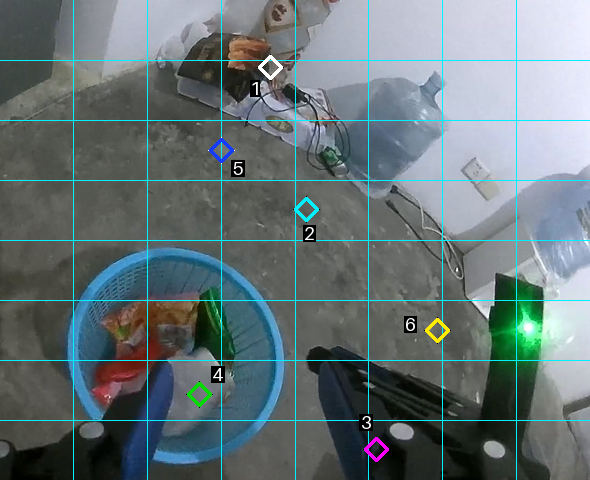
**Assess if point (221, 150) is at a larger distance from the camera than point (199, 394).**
Yep.

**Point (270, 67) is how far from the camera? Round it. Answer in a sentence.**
Measured from the camera, point (270, 67) is 101 cm away.

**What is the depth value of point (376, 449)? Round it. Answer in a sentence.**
In camera coordinates, point (376, 449) has a depth of 7 cm.

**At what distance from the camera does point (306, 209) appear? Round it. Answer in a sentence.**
The scene depth at point (306, 209) is 92 cm.

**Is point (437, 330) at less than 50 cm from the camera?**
Nope.

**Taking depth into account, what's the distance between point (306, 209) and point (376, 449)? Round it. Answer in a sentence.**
The estimated distance from point (376, 449) to point (306, 209) is 86 cm.

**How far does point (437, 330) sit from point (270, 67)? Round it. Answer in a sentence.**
As the crow flies, point (270, 67) to point (437, 330) is 101 cm.

